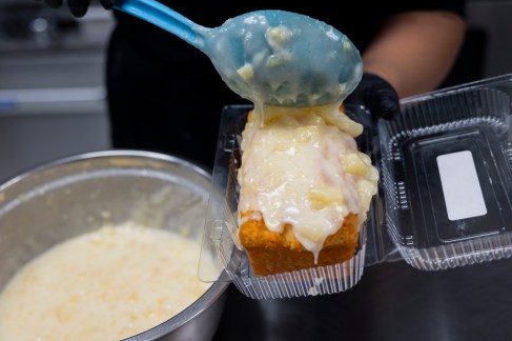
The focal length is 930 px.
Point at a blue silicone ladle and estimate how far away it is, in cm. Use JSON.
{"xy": [251, 46], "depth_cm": 62.3}
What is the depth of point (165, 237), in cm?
80.0
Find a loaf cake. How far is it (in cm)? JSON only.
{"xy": [301, 188], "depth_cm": 59.7}
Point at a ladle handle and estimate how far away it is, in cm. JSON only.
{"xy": [123, 1], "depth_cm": 70.3}
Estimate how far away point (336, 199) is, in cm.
59.1
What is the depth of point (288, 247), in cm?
58.7
